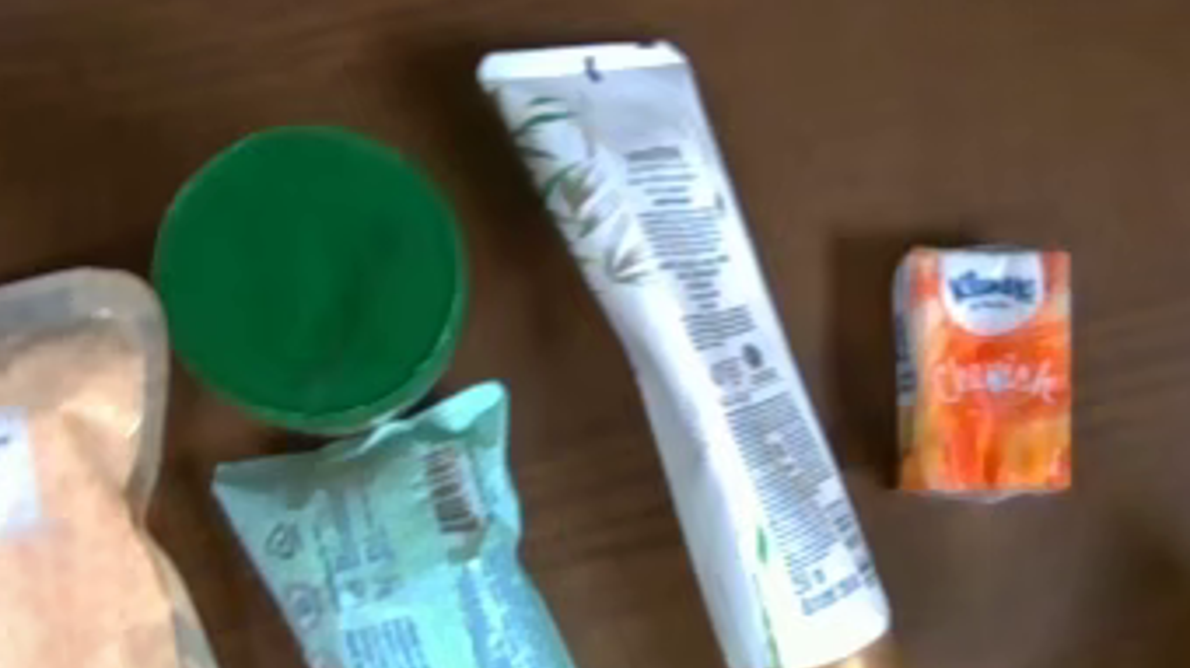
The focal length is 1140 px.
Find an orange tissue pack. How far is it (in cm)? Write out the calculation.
Location: (985, 375)
Opposite edges: (981, 250), (981, 498)
Apparent size = 498 - 250 = 248 px
Real size: about 7.7 cm
Distance from the camera = focal length * real size / apparent size = 1140 * 7.7 / 248 = 35.4 cm
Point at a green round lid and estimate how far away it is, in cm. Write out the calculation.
Location: (309, 271)
Opposite edges: (155, 281), (463, 281)
Apparent size = 463 - 155 = 308 px
Real size: about 6.5 cm
Distance from the camera = focal length * real size / apparent size = 1140 * 6.5 / 308 = 24.1 cm
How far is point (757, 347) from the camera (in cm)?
33.2
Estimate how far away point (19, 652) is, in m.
0.288
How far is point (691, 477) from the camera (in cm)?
31.1
